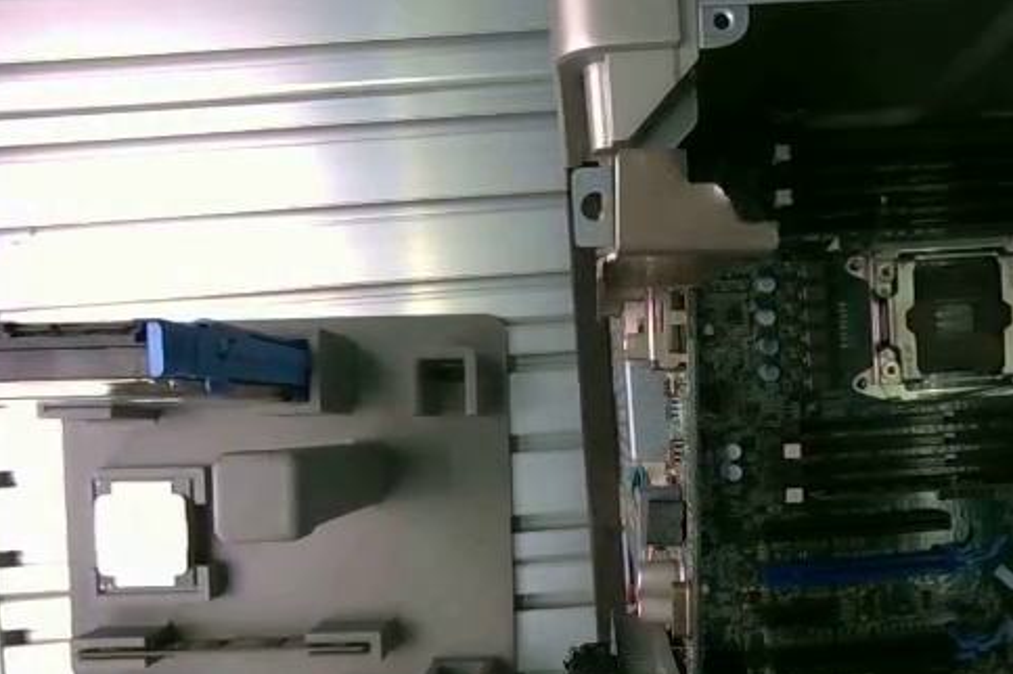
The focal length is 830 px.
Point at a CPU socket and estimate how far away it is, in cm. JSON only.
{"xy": [955, 306], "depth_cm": 38.9}
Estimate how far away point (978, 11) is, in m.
0.260
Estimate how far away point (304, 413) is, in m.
0.371
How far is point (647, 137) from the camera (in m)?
0.253
